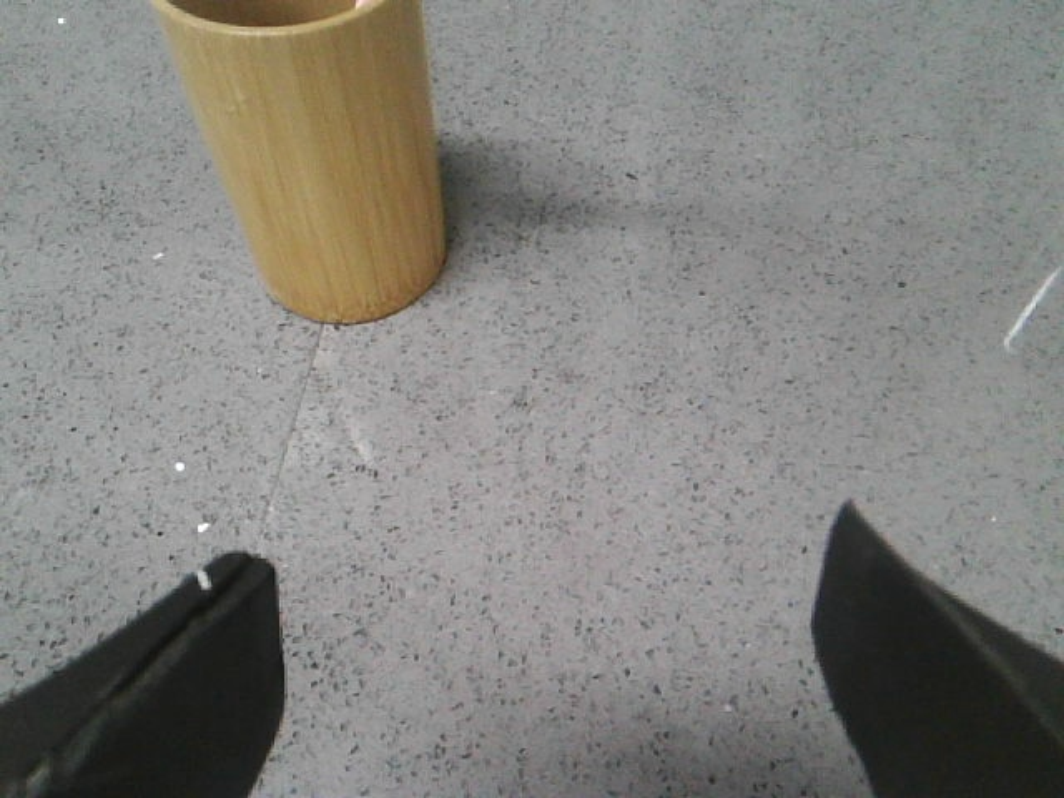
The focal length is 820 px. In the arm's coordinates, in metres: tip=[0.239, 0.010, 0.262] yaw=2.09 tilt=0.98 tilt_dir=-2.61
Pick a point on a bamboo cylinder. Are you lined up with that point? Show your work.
Bamboo cylinder: pixel (308, 90)
Where the gripper would land if lowered vertically: (562, 792)
Offset right in the picture ≈ -0.068 m
Offset up in the picture ≈ 0.170 m
Picture right, in the arm's axes = (cos(yaw), sin(yaw)) = (cos(2.09), sin(2.09)) = (-0.496, 0.868)
Picture up, in the arm's axes = (-sin(yaw), cos(yaw)) = (-0.868, -0.496)
Move = offset right * picture right + offset up * picture up = -0.068 * (-0.496, 0.868) + 0.170 * (-0.868, -0.496) = (-0.114, -0.143) m
Goal = tip + move = (0.239, 0.010) + (-0.114, -0.143) = (0.125, -0.133) m
Length of the move = sqrt((-0.114)^2 + (-0.143)^2) = 0.183 m
Lined up (within 0.02 m)? 0.183 >= 0.02, so no
